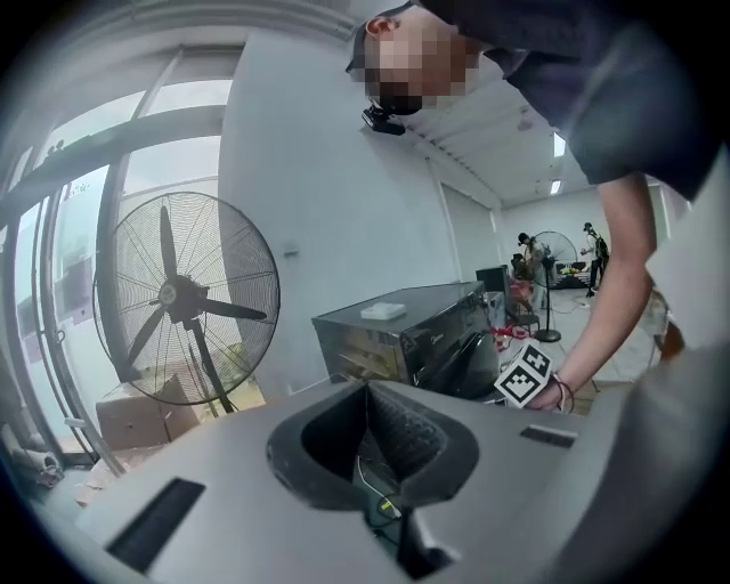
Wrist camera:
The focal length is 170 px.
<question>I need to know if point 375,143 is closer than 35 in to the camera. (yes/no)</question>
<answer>No.</answer>
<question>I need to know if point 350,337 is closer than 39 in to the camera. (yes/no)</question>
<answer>Yes.</answer>
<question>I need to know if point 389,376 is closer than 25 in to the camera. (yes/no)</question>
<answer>Yes.</answer>
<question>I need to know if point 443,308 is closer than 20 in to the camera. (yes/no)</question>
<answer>Yes.</answer>
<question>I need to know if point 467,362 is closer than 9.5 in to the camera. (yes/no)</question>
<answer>No.</answer>
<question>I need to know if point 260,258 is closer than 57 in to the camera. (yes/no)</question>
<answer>Yes.</answer>
